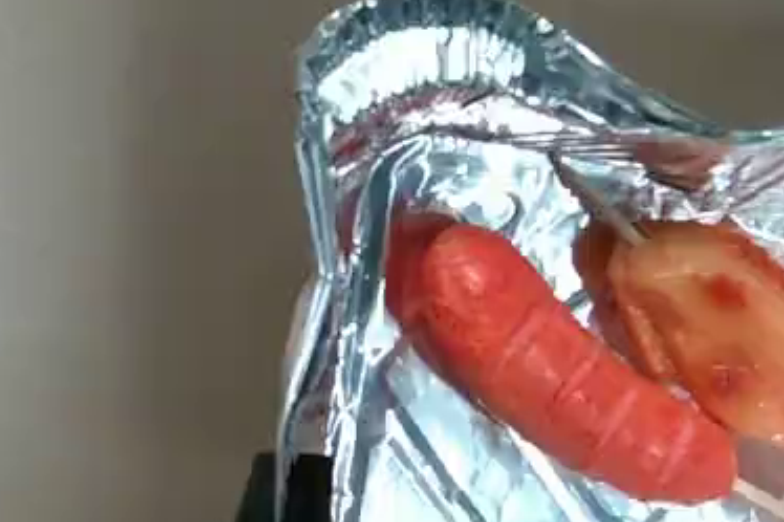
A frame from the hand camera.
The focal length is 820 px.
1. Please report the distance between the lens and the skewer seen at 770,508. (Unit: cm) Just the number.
21.8
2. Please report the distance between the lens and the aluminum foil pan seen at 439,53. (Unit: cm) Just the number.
15.9
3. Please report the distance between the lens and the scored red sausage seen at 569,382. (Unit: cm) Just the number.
18.4
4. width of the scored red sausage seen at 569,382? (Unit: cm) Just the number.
2.9
